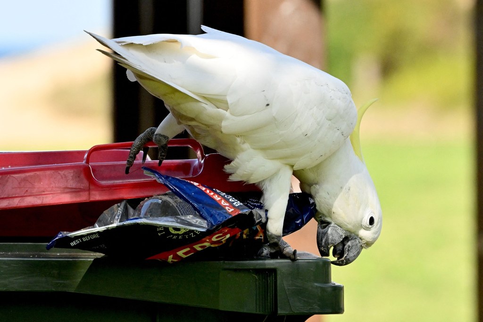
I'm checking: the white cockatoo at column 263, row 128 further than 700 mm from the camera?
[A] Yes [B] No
[A]
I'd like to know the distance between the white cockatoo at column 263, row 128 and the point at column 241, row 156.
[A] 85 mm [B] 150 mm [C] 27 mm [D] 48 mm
[D]
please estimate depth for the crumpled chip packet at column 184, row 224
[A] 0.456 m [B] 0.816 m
[B]
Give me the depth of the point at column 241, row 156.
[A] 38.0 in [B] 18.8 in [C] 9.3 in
[A]
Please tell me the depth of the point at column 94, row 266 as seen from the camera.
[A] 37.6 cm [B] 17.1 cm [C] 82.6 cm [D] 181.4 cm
[C]
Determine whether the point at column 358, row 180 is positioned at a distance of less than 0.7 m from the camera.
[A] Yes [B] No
[B]
